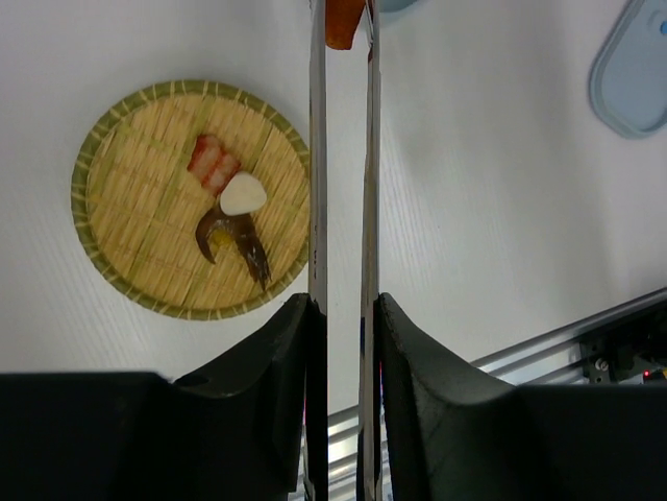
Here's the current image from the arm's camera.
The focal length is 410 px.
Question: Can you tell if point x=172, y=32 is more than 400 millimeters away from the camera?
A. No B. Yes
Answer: A

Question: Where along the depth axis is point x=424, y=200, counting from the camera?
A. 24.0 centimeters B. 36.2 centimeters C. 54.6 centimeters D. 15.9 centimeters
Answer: B

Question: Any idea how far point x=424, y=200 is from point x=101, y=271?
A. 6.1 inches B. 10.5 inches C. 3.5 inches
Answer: B

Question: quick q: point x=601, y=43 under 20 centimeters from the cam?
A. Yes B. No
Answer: B

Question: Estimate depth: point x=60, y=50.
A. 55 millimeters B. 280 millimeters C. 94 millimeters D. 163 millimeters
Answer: B

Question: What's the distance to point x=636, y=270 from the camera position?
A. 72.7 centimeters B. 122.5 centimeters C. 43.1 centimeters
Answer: C

